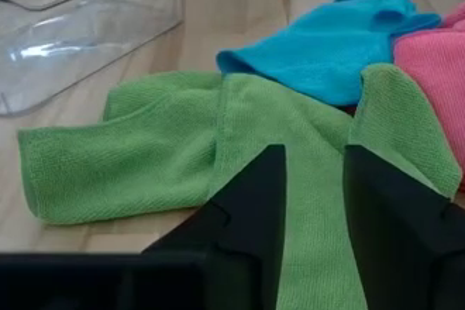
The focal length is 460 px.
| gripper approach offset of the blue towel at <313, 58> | 30.5 centimeters |
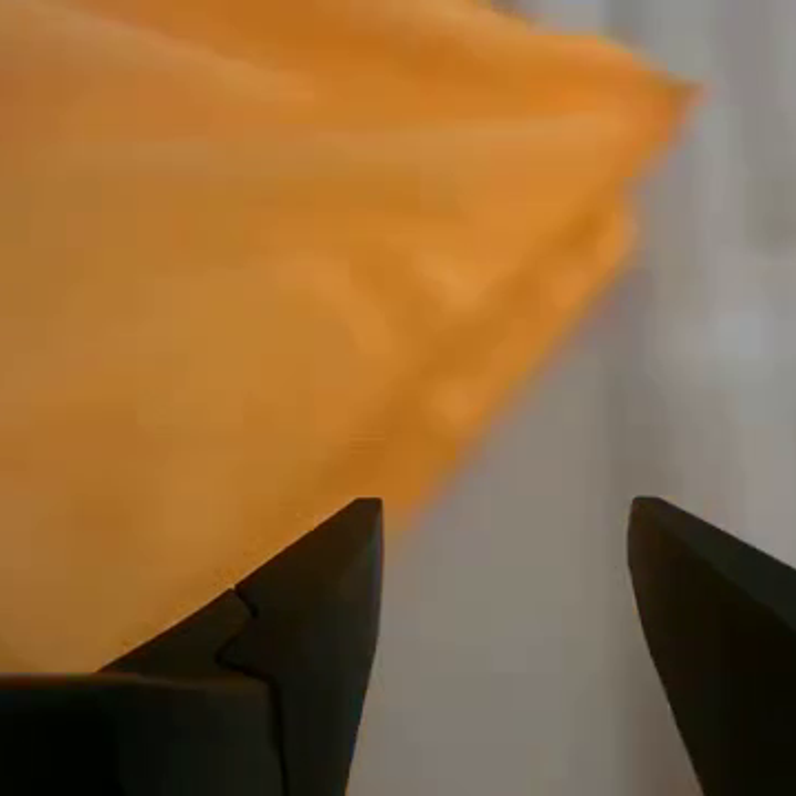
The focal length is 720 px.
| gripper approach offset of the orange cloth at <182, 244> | 8.7 centimeters |
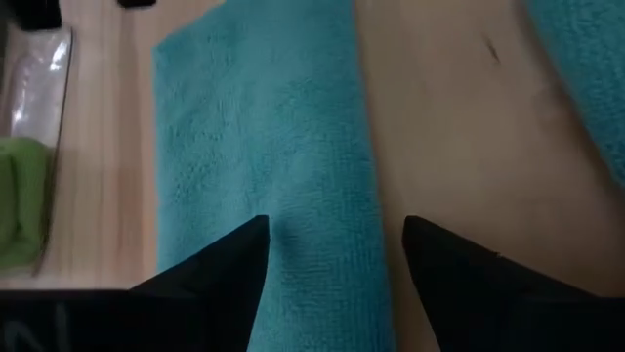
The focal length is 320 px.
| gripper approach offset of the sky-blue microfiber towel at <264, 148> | 3.4 centimeters |
